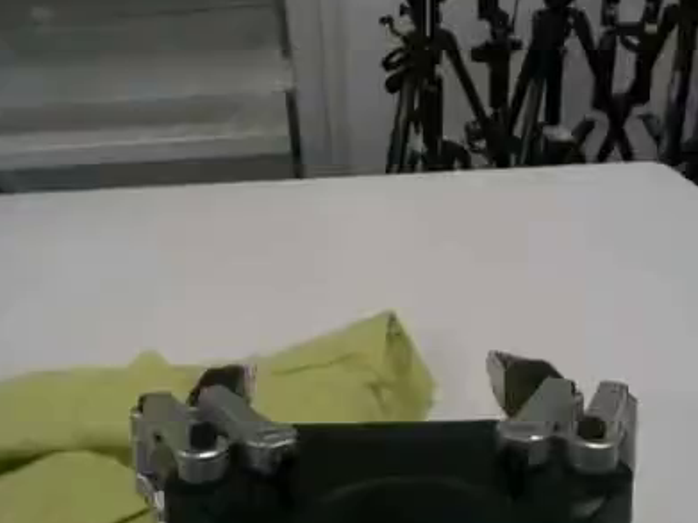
**Which is nearest the camera out of the point at (x=352, y=252) and the point at (x=627, y=47)?
[1] the point at (x=352, y=252)
[2] the point at (x=627, y=47)**
[1] the point at (x=352, y=252)

**Tell me by how much the point at (x=279, y=163) is farther from the camera than the point at (x=8, y=156).
[1] 0.310 m
[2] 0.552 m**
[1] 0.310 m

**Quick one: depth of the point at (x=154, y=109)?
[1] 0.905 m
[2] 1.392 m
[3] 2.142 m
[4] 3.296 m**
[2] 1.392 m

**Guess how far the point at (x=479, y=186) is from the lens.
[1] 0.612 m
[2] 1.008 m
[3] 1.660 m**
[1] 0.612 m

**From where this photo was taken, how far away is the point at (x=188, y=236)?
[1] 0.258 m
[2] 0.556 m**
[2] 0.556 m

**Not the pixel distance, the real one: how far is the point at (x=279, y=163) from the point at (x=479, y=186)?
[1] 0.934 m
[2] 1.839 m**
[1] 0.934 m

**Please estimate how far the point at (x=8, y=156) lies from the point at (x=627, y=47).
[1] 1.325 m
[2] 3.362 m
[3] 2.111 m**
[1] 1.325 m

**The point at (x=188, y=236) and the point at (x=154, y=109): distance?
[1] 1.405 m
[2] 0.952 m**
[2] 0.952 m

